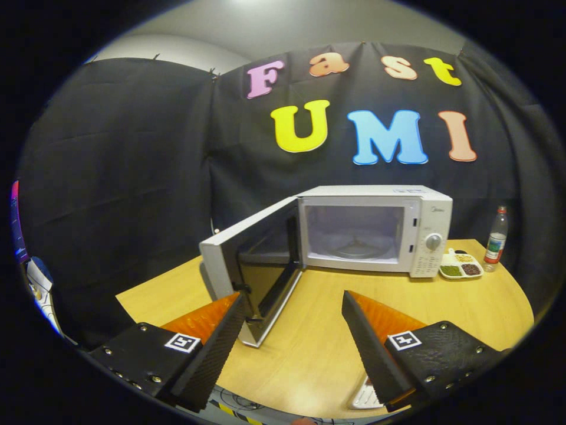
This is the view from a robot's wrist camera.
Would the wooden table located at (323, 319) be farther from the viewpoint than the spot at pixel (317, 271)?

No

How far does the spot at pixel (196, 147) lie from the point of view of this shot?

Approximately 39.2 inches.

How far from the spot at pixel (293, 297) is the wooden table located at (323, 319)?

About 4.4 inches, straight-line.

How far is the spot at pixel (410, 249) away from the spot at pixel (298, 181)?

Looks like 25.6 inches.

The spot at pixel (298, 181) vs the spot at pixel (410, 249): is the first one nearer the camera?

No

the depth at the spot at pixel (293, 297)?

Maybe 16.5 inches.

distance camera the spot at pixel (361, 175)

31.4 inches.

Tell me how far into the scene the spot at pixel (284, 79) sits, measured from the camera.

About 33.6 inches from the camera.

